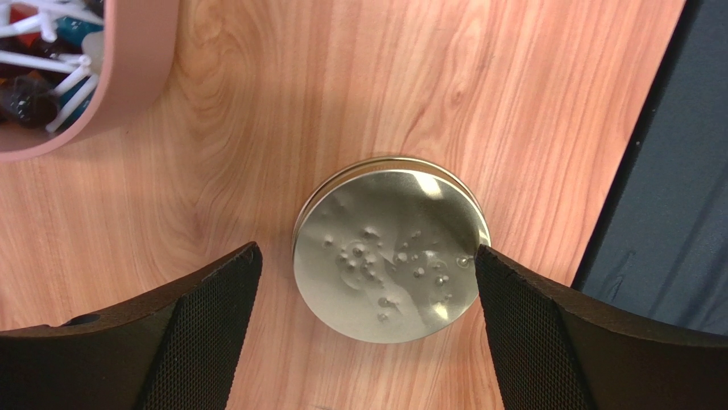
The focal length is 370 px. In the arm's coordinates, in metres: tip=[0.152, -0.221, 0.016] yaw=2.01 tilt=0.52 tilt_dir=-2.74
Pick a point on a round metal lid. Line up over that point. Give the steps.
Round metal lid: at (391, 254)
Where the gripper would land: (367, 255)
Gap right in the picture ≈ 0.010 m
Gap up in the picture ≈ 0.000 m
Picture right, in the arm's axes = (cos(yaw), sin(yaw)) = (cos(2.01), sin(2.01)) = (-0.425, 0.905)
Picture up, in the arm's axes = (-sin(yaw), cos(yaw)) = (-0.905, -0.425)
Move = gap right · picture right + gap up · picture up = 0.010 · (-0.425, 0.905) + 0.000 · (-0.905, -0.425) = (-0.004, 0.009) m
Goal = tip + move = (0.152, -0.221) + (-0.004, 0.009) = (0.148, -0.212) m
Length of the move = √((-0.004)² + 0.009²) = 0.010 m
Already lined up (within 0.02 m)? 0.010 < 0.02, so yes
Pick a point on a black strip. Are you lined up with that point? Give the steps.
Black strip: at (666, 188)
Where the gripper would land: (367, 255)
Gap right in the picture ≈ 0.129 m
Gap up in the picture ≈ 0.025 m
Picture right, in the arm's axes = (cos(yaw), sin(yaw)) = (cos(2.01), sin(2.01)) = (-0.425, 0.905)
Picture up, in the arm's axes = (-sin(yaw), cos(yaw)) = (-0.905, -0.425)
Move = gap right · picture right + gap up · picture up = 0.129 · (-0.425, 0.905) + 0.025 · (-0.905, -0.425) = (-0.077, 0.106) m
Goal = tip + move = (0.152, -0.221) + (-0.077, 0.106) = (0.075, -0.115) m
Length of the move = √((-0.077)² + 0.106²) = 0.131 m
Lined up (within 0.02 m)? 0.131 ≥ 0.02, so no
